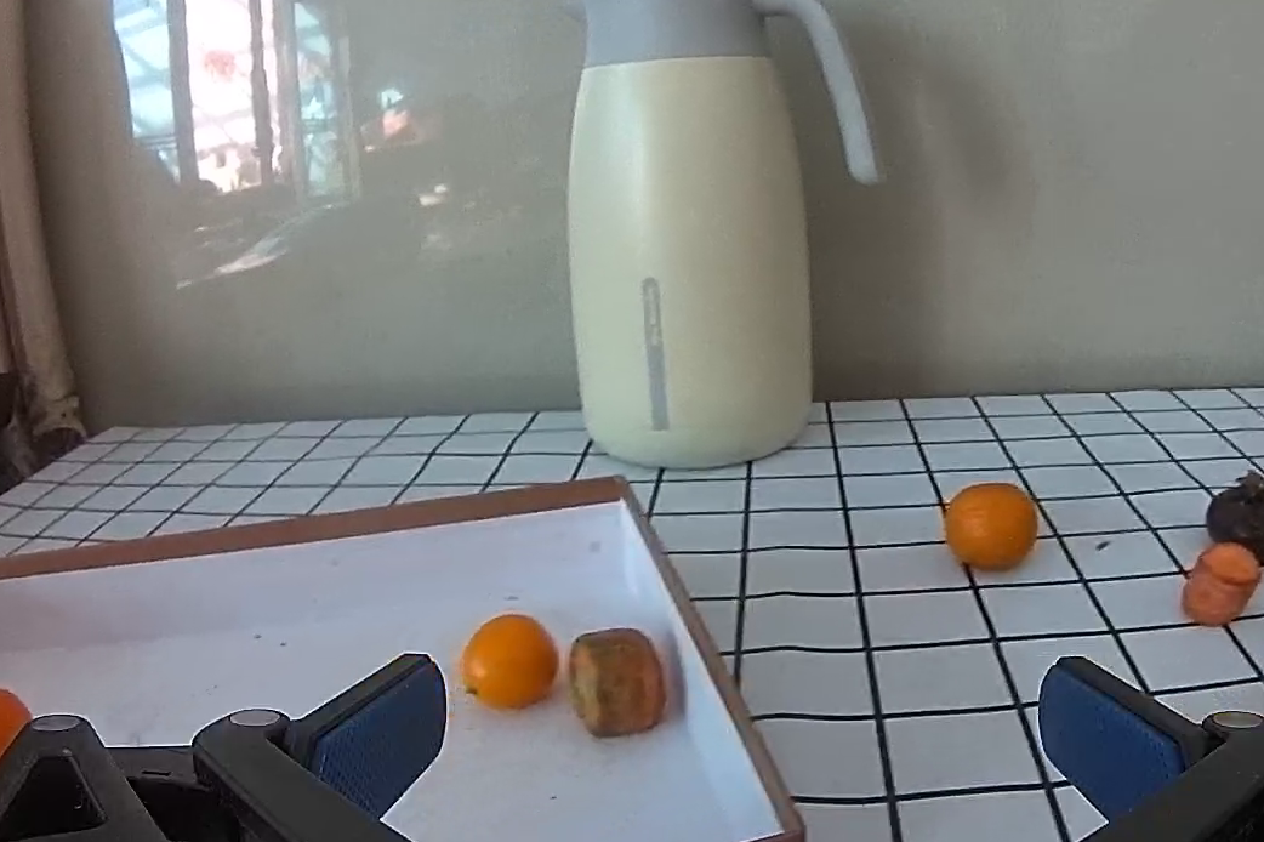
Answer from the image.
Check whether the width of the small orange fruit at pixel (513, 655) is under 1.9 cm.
no
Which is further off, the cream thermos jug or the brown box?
cream thermos jug
